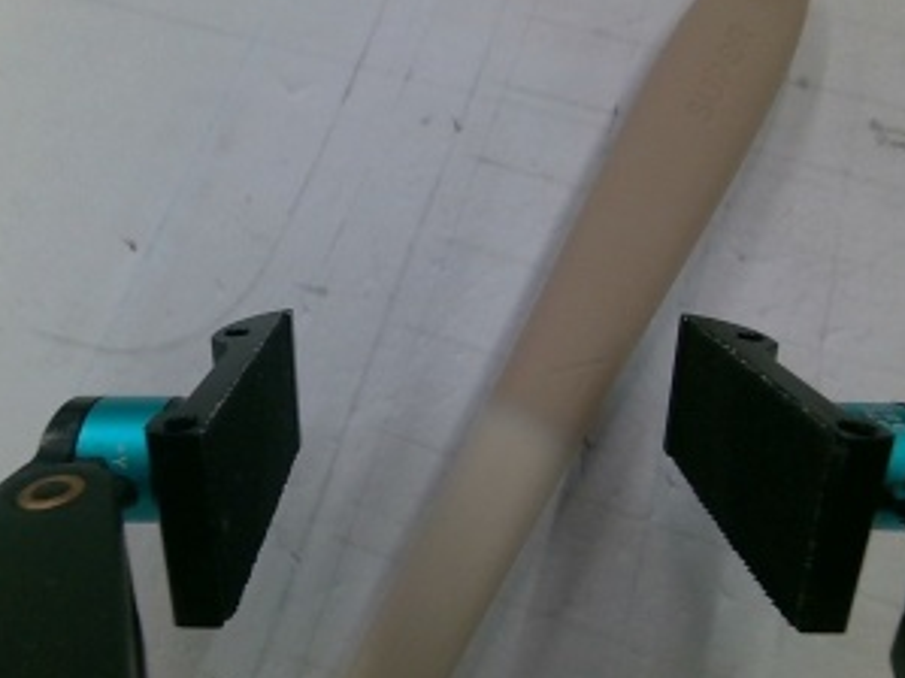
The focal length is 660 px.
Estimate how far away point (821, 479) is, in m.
0.065
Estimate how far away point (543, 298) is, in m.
0.120
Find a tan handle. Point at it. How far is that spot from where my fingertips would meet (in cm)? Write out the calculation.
Where the fingertips would meet: pixel (477, 370), depth ≈ 11.4 cm
Tan handle: pixel (712, 83), depth ≈ 12.4 cm
Ahead = object depth - fingertip depth = 12.4 - 11.4 = 1.0 cm
Right of the fingertips ≈ 4.6 cm
Down from the fingertips ≈ -5.4 cm
Distance = √(ahead² + right² + down²) = √(1.0² + 4.6² + (-5.4)²) = 7.2 cm
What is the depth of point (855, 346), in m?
0.120
